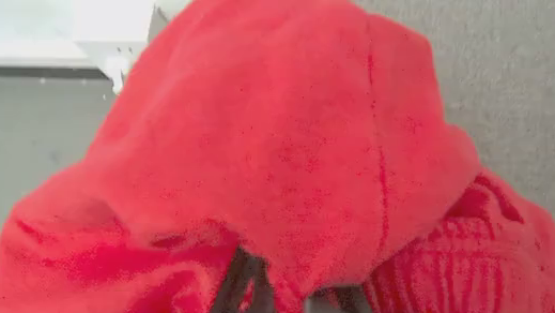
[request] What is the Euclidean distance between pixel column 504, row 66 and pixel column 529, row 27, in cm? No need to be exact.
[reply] 3 cm.
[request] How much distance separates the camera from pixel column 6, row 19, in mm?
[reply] 618 mm.
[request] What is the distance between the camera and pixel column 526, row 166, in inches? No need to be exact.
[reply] 10 in.
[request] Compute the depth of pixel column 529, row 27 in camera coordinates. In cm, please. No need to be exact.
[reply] 29 cm.
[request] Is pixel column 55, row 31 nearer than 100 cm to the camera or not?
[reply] Yes.
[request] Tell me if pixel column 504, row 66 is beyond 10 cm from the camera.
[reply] Yes.
